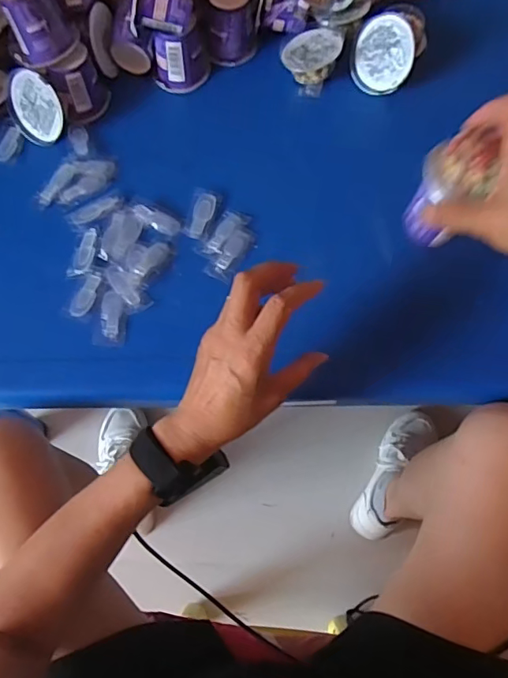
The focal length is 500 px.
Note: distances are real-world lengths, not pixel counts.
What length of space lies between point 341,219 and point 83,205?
322 mm

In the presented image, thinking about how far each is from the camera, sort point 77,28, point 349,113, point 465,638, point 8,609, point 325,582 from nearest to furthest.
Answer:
point 8,609, point 465,638, point 77,28, point 349,113, point 325,582

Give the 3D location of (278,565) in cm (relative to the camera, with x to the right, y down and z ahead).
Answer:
(4.4, 41.7, 86.5)

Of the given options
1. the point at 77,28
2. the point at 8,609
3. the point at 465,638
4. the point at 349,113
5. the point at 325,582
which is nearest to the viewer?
the point at 8,609

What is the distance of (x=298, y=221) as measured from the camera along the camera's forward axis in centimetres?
67.3

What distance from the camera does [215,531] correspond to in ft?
2.905

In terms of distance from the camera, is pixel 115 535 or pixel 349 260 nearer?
pixel 115 535

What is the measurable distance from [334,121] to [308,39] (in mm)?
92

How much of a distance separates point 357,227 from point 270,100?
0.186m

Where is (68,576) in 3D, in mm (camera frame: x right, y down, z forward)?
(-138, 178, 343)

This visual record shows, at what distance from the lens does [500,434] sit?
43.9 cm

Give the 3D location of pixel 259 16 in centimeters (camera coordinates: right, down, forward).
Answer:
(0.4, -36.7, 65.5)

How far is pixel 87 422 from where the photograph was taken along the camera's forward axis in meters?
0.950

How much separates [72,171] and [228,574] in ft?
2.268

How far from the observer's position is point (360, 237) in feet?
2.281

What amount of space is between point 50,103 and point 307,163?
0.301 meters

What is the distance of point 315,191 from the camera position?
0.669 meters

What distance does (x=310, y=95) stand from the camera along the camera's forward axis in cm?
64.9

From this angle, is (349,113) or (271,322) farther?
(349,113)

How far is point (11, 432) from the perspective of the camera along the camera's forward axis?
443mm

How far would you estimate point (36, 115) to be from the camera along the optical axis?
60.0 cm

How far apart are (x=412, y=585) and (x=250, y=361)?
28.0 cm

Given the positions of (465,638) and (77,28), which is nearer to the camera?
(465,638)
